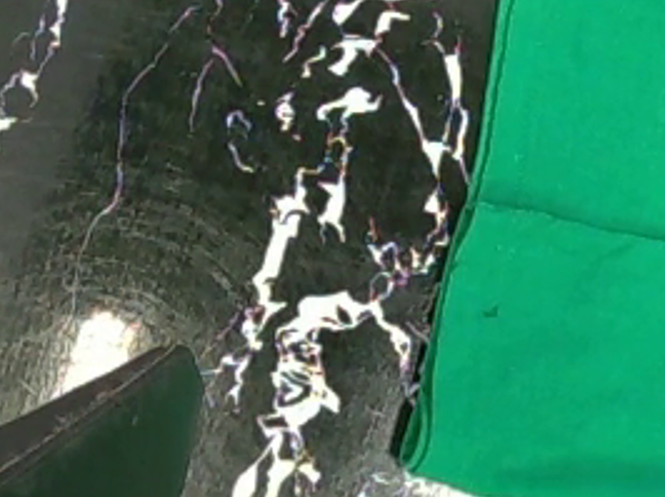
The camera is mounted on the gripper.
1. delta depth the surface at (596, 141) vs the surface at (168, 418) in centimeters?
22.5 centimeters
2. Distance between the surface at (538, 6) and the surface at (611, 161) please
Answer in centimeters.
6.7 centimeters
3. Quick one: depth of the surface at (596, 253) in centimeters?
36.0 centimeters
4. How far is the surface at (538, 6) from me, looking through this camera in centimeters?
37.2 centimeters
